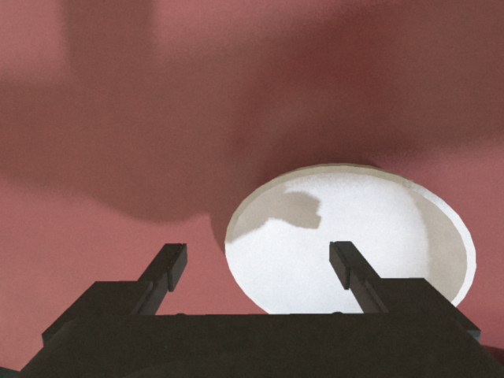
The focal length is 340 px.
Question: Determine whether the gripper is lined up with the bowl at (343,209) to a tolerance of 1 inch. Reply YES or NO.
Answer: NO

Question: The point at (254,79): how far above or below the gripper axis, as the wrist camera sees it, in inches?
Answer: up by 2.9

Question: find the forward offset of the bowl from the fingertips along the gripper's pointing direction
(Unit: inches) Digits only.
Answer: 0.8

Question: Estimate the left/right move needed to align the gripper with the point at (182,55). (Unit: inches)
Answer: left by 1.3

